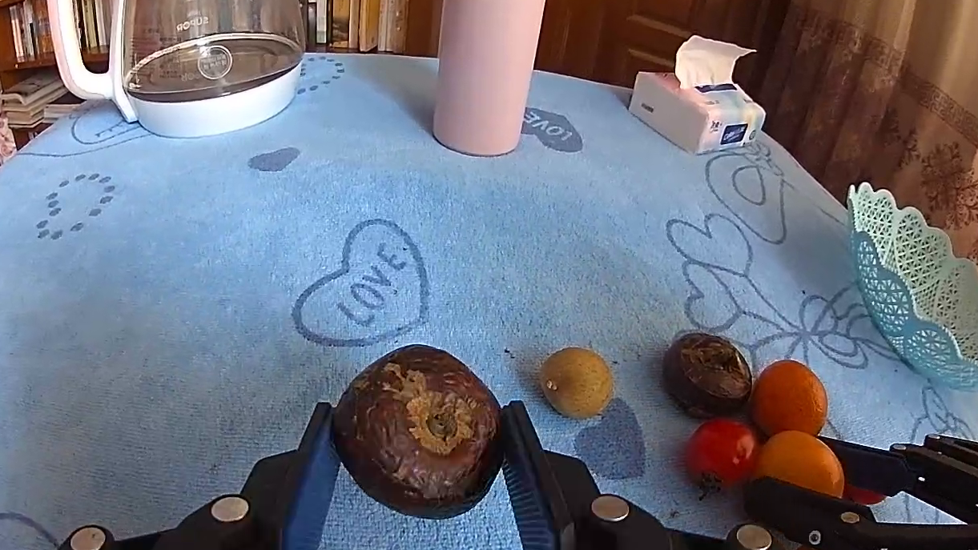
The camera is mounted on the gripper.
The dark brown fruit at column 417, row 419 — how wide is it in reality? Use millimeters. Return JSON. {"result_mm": 41}
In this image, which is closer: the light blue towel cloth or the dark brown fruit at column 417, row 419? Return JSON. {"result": "dark brown fruit"}
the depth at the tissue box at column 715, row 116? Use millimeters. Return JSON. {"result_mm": 363}
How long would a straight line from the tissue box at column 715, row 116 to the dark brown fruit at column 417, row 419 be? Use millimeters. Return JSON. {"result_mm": 410}
